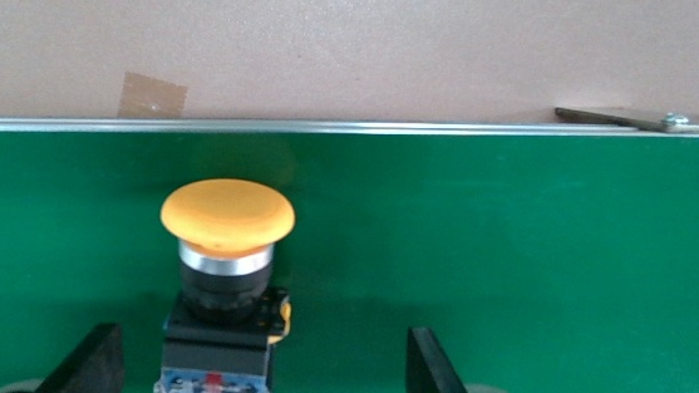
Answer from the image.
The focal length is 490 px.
Q: Could you tell me whether the yellow-capped button would fit into a gap 9 cm wide? (yes/no)
A: Yes
